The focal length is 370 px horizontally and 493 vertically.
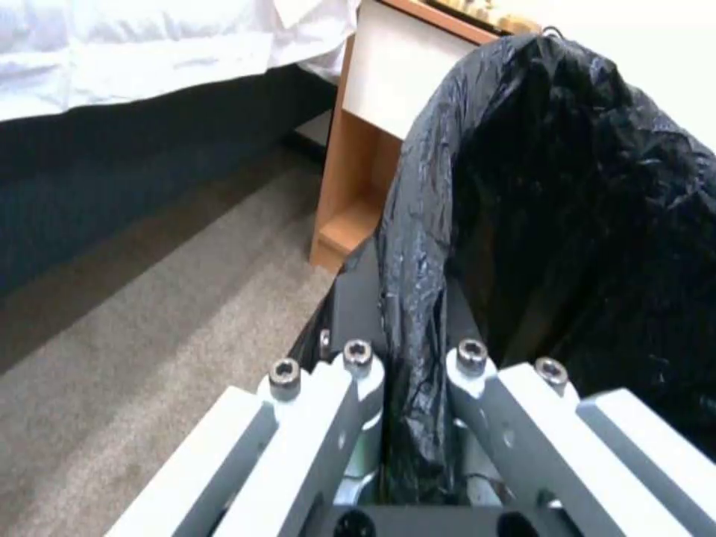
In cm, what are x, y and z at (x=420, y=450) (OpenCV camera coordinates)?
(1.5, 3.2, 8.3)

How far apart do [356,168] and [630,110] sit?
714 mm

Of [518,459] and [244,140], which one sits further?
[244,140]

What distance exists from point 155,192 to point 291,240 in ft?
1.319

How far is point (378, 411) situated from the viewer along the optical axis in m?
0.090

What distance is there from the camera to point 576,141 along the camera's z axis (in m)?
0.173

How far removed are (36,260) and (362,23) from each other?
513 millimetres

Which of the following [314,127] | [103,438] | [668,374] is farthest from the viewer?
[314,127]

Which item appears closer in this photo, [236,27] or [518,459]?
[518,459]

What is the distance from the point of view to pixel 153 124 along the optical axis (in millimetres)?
430

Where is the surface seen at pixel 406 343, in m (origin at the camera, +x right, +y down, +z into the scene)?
(0.013, 0.015, 0.094)

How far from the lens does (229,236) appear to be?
806mm

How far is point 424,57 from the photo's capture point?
59.1cm

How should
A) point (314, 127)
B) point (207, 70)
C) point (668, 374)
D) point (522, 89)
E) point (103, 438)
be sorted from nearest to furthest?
point (522, 89) → point (668, 374) → point (207, 70) → point (103, 438) → point (314, 127)

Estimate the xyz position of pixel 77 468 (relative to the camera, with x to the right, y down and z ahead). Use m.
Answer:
(-0.346, 0.187, 0.444)

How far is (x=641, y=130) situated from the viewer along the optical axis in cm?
16.9

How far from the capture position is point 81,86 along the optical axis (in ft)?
0.983

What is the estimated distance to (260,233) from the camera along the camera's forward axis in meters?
0.844

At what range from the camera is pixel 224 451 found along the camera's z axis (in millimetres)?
69

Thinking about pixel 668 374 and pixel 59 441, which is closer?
pixel 668 374

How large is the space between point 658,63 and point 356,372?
1.029 meters

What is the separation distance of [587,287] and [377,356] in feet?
0.551

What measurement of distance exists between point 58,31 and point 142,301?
0.434 meters
